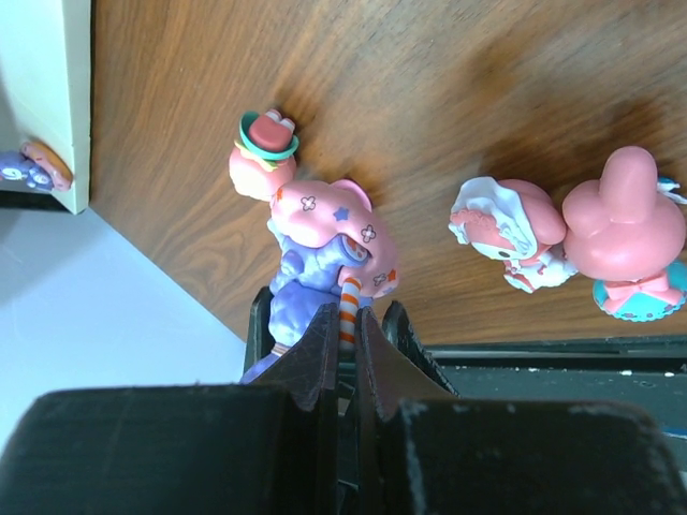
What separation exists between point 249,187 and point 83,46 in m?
0.169

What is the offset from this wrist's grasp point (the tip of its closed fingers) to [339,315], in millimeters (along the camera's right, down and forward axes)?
(-2, -2, -17)

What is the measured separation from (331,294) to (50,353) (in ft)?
2.107

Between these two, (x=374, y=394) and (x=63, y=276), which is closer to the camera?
(x=374, y=394)

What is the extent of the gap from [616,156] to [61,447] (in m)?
0.172

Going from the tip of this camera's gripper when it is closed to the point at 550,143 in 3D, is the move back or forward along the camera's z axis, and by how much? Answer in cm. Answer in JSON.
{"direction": "forward", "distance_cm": 3.6}

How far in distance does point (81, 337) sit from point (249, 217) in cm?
43.1

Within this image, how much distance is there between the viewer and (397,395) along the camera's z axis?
0.073m

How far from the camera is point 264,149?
9.55 inches

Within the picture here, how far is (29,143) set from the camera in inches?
18.00

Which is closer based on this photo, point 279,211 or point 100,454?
point 100,454

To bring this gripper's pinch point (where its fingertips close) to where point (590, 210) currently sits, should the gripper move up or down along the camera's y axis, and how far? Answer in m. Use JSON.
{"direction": "up", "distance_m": 0.038}

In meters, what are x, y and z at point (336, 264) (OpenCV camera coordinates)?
(-0.005, 0.000, 0.150)

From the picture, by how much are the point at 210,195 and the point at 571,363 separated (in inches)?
13.15

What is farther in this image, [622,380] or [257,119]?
[622,380]

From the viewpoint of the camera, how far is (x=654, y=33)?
138 mm

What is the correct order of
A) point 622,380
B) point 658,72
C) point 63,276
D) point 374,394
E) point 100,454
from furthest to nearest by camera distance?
point 63,276 → point 622,380 → point 658,72 → point 374,394 → point 100,454

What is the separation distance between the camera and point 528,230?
17.6 cm

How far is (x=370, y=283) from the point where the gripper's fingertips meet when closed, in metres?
0.015

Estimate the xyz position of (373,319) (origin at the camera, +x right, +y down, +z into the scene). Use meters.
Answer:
(0.006, 0.016, 0.127)

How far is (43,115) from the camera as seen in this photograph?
1.317 ft

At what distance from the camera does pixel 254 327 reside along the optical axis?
7.31 inches

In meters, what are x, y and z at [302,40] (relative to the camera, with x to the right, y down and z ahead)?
(-0.025, -0.115, 0.214)

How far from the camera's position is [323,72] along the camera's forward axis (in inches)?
8.75

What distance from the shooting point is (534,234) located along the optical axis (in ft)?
0.578

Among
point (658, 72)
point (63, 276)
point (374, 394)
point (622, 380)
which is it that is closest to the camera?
point (374, 394)

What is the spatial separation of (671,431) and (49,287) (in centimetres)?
75.3
